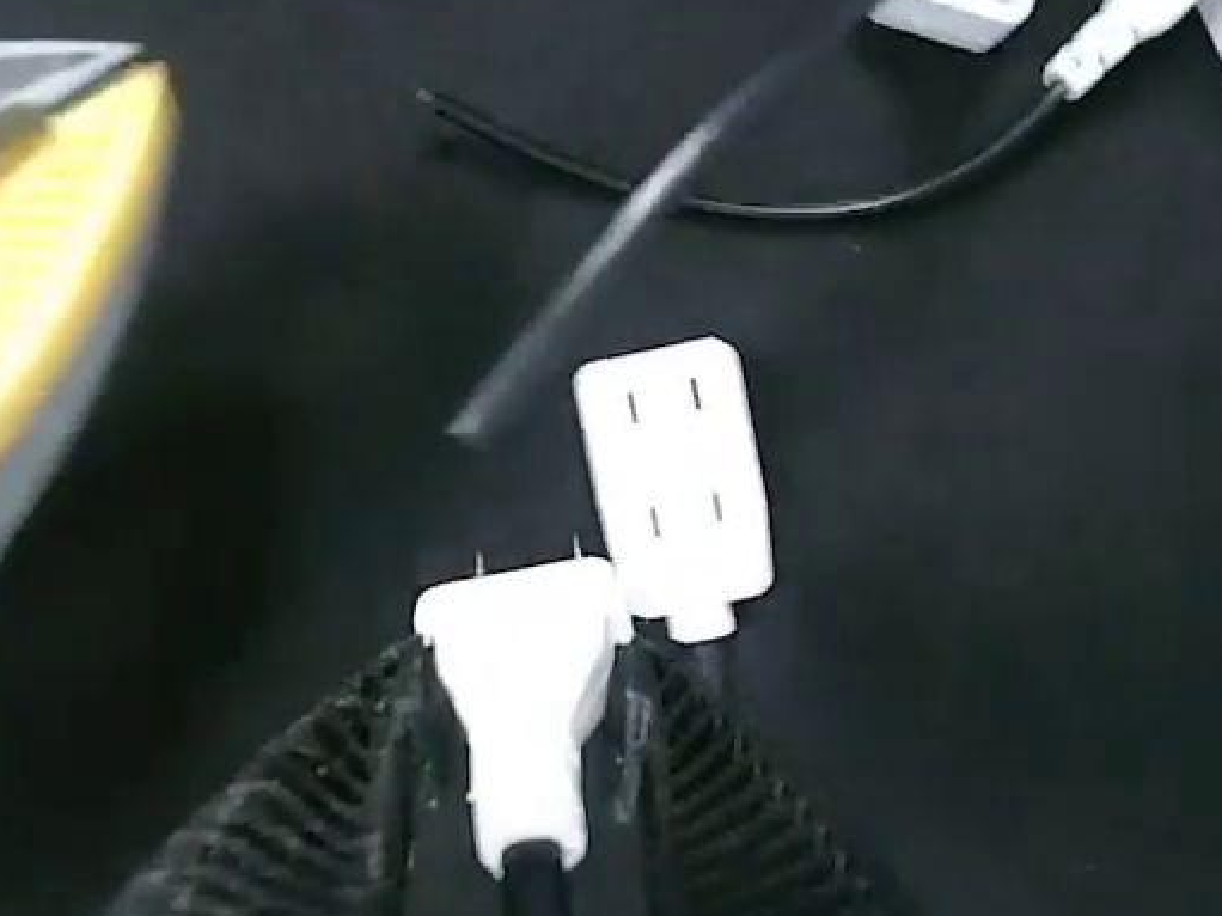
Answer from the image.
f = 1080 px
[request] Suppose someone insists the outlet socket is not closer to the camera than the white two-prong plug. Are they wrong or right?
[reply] Right
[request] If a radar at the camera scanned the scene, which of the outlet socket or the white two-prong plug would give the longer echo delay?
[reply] The outlet socket
